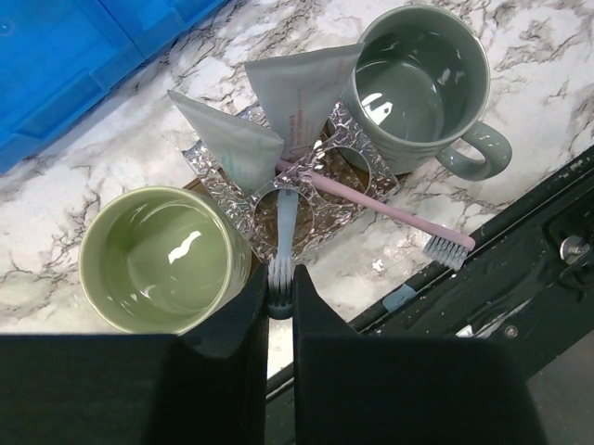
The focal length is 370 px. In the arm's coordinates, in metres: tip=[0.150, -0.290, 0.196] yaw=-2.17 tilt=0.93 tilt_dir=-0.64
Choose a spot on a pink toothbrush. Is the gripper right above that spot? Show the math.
Pink toothbrush: pixel (370, 206)
Spot straight below the gripper: (283, 273)
Error right in the image ≈ 0.052 m
Error up in the image ≈ 0.036 m
Image right, in the arm's axes = (cos(yaw), sin(yaw)) = (cos(-2.17), sin(-2.17)) = (-0.564, -0.826)
Image up, in the arm's axes = (-sin(yaw), cos(yaw)) = (0.826, -0.564)
Move = error right × image right + error up × image up = 0.052 × (-0.564, -0.826) + 0.036 × (0.826, -0.564) = (0.000, -0.063) m
Target = tip + move = (0.150, -0.290) + (0.000, -0.063) = (0.150, -0.353) m
Length of the move = √(0.000² + (-0.063)²) = 0.063 m
Lined up (within 0.02 m)? 0.063 ≥ 0.02, so no
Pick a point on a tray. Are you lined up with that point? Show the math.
Tray: pixel (326, 206)
Spot straight below the gripper: (283, 273)
Error right in the image ≈ 0.028 m
Error up in the image ≈ 0.037 m
Image right, in the arm's axes = (cos(yaw), sin(yaw)) = (cos(-2.17), sin(-2.17)) = (-0.564, -0.826)
Image up, in the arm's axes = (-sin(yaw), cos(yaw)) = (0.826, -0.564)
Move = error right × image right + error up × image up = 0.028 × (-0.564, -0.826) + 0.037 × (0.826, -0.564) = (0.015, -0.044) m
Target = tip + move = (0.150, -0.290) + (0.015, -0.044) = (0.165, -0.334) m
Length of the move = √(0.015² + (-0.044)²) = 0.046 m
Lined up (within 0.02 m)? 0.046 ≥ 0.02, so no
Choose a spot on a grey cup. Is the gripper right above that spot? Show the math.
Grey cup: pixel (422, 87)
Spot straight below the gripper: (283, 273)
Error right in the image ≈ 0.119 m
Error up in the image ≈ 0.145 m
Image right, in the arm's axes = (cos(yaw), sin(yaw)) = (cos(-2.17), sin(-2.17)) = (-0.564, -0.826)
Image up, in the arm's axes = (-sin(yaw), cos(yaw)) = (0.826, -0.564)
Move = error right × image right + error up × image up = 0.119 × (-0.564, -0.826) + 0.145 × (0.826, -0.564) = (0.053, -0.180) m
Target = tip + move = (0.150, -0.290) + (0.053, -0.180) = (0.203, -0.470) m
Length of the move = √(0.053² + (-0.180)²) = 0.188 m
Lined up (within 0.02 m)? 0.188 ≥ 0.02, so no
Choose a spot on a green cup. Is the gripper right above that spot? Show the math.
Green cup: pixel (163, 260)
Spot straight below the gripper: (283, 273)
Error right in the image ≈ -0.096 m
Error up in the image ≈ 0.000 m
Image right, in the arm's axes = (cos(yaw), sin(yaw)) = (cos(-2.17), sin(-2.17)) = (-0.564, -0.826)
Image up, in the arm's axes = (-sin(yaw), cos(yaw)) = (0.826, -0.564)
Move = error right × image right + error up × image up = -0.096 × (-0.564, -0.826) + 0.000 × (0.826, -0.564) = (0.054, 0.079) m
Target = tip + move = (0.150, -0.290) + (0.054, 0.079) = (0.204, -0.211) m
Length of the move = √(0.054² + 0.079²) = 0.096 m
Lined up (within 0.02 m)? 0.096 ≥ 0.02, so no
